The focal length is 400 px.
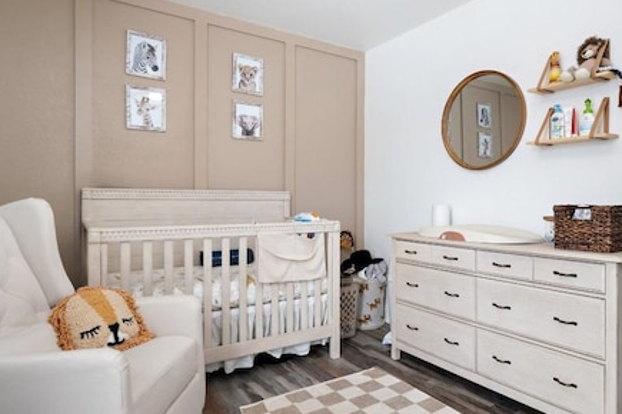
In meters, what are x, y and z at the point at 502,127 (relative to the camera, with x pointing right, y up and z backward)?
(1.27, 0.53, -2.53)

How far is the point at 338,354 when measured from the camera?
2.76m

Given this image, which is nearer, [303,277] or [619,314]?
[619,314]

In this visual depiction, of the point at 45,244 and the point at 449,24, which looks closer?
the point at 45,244

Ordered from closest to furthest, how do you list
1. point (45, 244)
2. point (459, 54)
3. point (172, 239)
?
point (45, 244), point (172, 239), point (459, 54)

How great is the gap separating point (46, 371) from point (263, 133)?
2.50 m

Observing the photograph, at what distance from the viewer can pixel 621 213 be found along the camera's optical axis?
167cm

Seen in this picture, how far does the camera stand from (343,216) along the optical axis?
3801 millimetres

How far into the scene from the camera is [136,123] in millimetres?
2989

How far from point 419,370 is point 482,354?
53 centimetres

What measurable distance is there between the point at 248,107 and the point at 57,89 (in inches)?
49.5

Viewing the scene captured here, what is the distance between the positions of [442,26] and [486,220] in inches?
60.5

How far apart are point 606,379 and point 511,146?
1.42m

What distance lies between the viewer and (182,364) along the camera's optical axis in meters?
1.66

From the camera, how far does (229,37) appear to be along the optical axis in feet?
10.7

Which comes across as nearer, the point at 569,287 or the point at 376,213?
the point at 569,287

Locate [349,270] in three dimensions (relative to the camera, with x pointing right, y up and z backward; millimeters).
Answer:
(343, -534, -3397)

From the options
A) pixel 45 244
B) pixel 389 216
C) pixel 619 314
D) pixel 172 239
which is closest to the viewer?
pixel 619 314

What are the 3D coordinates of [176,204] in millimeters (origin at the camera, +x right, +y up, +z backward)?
(-962, 20, -3076)

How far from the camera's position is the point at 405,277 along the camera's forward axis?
2.59 meters

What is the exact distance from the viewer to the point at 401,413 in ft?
6.52

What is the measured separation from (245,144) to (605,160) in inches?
99.4

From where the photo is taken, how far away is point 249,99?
3361mm
